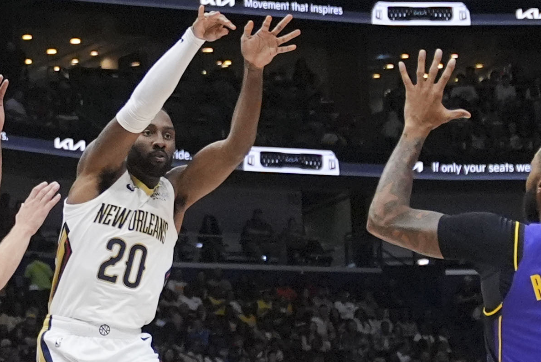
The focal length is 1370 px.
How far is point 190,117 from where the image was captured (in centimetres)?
2583

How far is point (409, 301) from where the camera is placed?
2707cm

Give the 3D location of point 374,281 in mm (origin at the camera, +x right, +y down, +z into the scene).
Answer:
(2062, 2003, 27329)

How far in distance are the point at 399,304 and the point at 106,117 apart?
6782mm

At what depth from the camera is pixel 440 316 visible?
2670 cm

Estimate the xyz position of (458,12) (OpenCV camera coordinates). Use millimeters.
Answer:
(3798, -3398, 28150)

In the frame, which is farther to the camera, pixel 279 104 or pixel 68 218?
pixel 279 104

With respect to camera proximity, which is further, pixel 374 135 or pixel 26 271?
pixel 374 135

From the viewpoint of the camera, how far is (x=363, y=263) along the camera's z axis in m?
27.4

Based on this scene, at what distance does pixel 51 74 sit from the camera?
26972mm

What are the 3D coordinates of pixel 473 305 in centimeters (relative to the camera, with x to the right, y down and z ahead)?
(386, 237, 2636)

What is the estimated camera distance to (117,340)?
243 inches

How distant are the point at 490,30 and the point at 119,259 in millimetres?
26105

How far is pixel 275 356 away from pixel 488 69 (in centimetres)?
1196

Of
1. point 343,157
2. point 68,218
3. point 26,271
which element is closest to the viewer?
point 68,218

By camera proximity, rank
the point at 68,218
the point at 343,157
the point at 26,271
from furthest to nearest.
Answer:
the point at 343,157 > the point at 26,271 > the point at 68,218

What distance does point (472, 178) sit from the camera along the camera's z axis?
90.5ft

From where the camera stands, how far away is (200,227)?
27.4m

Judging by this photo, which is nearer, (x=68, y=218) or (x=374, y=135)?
(x=68, y=218)

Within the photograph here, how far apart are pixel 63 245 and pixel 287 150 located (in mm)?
19735

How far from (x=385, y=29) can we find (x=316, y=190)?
420 cm

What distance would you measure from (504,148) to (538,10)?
3.13 metres

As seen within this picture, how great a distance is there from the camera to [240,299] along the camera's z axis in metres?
24.7
